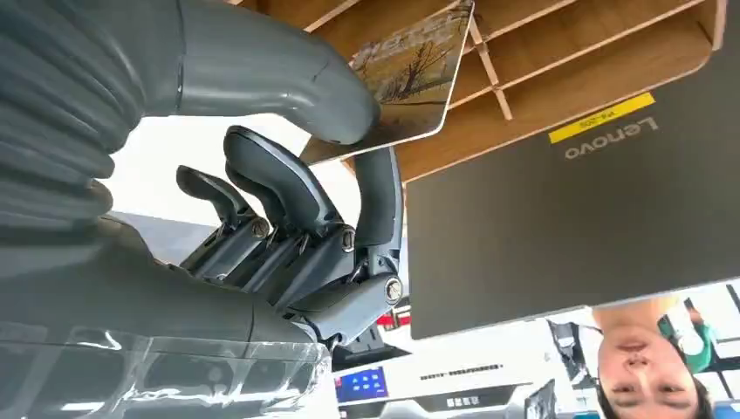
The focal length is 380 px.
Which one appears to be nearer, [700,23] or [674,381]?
[700,23]

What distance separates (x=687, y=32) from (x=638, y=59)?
0.023 meters

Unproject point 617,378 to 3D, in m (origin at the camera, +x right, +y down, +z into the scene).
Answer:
(0.455, 0.306, 0.689)

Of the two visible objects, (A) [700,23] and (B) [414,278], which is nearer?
(A) [700,23]

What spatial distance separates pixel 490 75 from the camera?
199mm

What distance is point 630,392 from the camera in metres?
0.671

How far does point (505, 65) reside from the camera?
0.668 ft

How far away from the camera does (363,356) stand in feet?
4.885

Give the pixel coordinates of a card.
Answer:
(411,83)

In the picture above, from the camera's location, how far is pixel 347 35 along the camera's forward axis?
0.201 meters

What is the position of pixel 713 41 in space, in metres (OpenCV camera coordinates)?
(0.167, -0.083, 0.183)

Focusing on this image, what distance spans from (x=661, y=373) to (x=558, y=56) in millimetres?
727

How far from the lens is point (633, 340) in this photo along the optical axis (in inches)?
27.76

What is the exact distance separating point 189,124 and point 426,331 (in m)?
0.276

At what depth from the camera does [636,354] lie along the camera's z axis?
0.686m

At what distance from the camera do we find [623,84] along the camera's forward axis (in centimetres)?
19.7

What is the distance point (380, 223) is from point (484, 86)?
0.374ft
